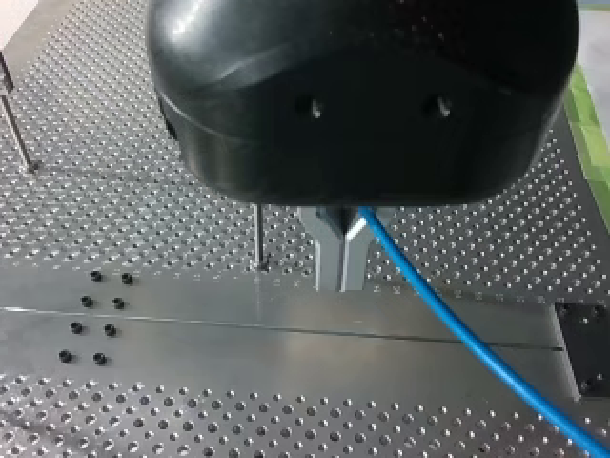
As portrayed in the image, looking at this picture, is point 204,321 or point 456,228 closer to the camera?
point 204,321

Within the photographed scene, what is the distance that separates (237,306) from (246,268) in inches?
1.90

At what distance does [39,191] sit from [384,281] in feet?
1.295

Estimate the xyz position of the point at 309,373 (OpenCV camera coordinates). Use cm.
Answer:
(0.4, 12.7, 50.7)

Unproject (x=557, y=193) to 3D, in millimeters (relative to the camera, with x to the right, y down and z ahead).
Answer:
(293, -41, 681)

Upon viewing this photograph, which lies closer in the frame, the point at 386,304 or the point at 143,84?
the point at 386,304

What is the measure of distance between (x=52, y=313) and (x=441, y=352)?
1.189ft

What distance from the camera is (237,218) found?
0.633 metres

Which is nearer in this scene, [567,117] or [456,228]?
[456,228]

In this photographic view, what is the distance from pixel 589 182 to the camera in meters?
0.698

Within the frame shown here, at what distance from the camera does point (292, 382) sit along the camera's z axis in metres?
0.500

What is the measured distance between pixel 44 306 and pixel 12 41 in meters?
0.511

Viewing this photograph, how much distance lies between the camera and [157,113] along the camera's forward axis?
0.759 m

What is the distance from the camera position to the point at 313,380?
0.502m

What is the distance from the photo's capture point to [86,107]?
2.486 ft

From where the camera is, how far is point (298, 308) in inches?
21.86

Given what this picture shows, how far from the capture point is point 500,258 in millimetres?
609

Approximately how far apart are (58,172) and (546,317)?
550 millimetres

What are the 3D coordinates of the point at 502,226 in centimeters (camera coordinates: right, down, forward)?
(21.6, -0.3, 64.1)

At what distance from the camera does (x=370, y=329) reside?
541 mm

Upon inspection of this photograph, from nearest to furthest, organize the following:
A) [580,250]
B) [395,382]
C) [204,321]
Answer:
[395,382]
[204,321]
[580,250]

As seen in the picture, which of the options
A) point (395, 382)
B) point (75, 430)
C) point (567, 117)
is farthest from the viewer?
point (567, 117)

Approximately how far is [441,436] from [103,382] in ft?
0.943
